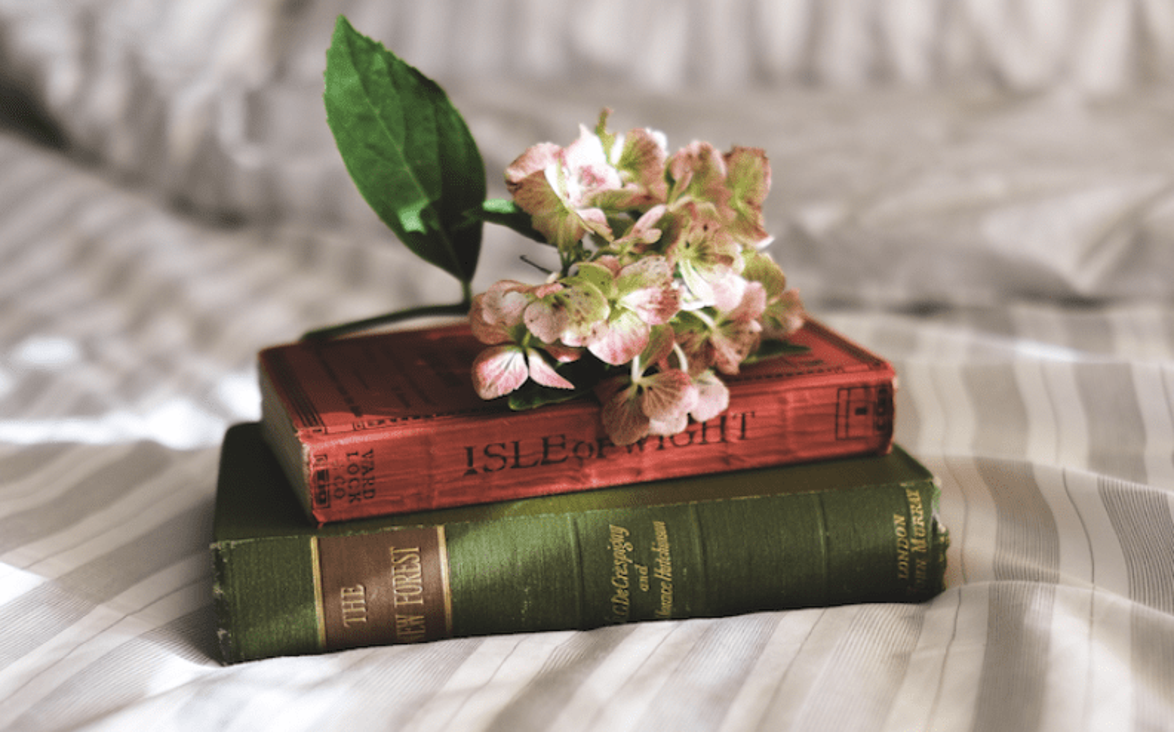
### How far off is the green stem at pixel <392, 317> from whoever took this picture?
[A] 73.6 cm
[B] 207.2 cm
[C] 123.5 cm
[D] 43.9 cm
D

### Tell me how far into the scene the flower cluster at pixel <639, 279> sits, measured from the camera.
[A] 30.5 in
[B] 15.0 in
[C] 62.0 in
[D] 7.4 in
B

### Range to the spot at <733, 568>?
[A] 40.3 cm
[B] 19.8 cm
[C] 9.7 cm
A

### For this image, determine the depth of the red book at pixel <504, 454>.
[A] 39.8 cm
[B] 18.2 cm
A

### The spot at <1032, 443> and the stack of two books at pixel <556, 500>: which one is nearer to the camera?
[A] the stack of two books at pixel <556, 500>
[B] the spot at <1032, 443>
A

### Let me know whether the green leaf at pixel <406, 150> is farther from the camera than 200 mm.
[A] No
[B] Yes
B

